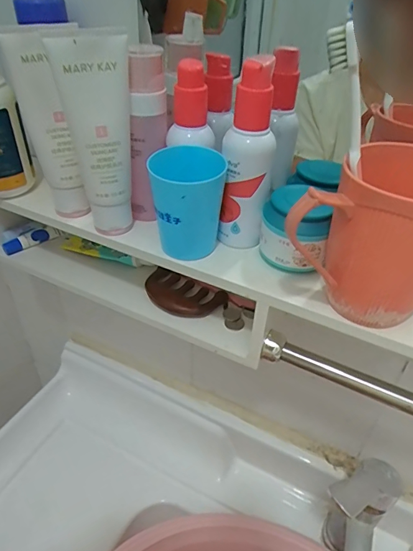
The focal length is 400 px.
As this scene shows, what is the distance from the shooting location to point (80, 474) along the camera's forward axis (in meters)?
0.610

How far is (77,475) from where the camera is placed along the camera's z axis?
1.999ft

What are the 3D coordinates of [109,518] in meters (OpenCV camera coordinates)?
(-0.137, 0.343, 0.570)

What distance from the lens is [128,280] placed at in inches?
17.97

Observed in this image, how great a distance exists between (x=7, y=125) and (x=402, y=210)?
35.7cm

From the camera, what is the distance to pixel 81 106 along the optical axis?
0.340 m

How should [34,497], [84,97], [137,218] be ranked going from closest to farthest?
[84,97] < [137,218] < [34,497]

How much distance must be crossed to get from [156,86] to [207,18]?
1.717 ft

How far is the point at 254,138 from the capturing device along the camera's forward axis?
1.046 feet

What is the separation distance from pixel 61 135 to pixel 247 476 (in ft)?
1.697

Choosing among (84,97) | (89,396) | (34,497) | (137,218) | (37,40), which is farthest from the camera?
(89,396)

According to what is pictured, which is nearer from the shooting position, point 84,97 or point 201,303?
point 84,97

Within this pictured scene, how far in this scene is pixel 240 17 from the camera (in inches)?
53.36

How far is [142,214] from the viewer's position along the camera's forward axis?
1.314ft

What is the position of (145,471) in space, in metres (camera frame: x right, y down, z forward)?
(-0.092, 0.294, 0.606)

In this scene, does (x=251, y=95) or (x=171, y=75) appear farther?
(x=171, y=75)

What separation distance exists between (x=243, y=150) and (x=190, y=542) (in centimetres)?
46.9

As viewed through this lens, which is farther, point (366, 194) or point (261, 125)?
point (261, 125)

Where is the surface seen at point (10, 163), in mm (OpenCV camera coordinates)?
(-200, -115, 412)

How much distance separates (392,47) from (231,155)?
0.518 meters

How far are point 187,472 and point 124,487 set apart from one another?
95 mm

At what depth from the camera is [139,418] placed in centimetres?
63.4

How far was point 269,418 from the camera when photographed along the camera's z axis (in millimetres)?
583
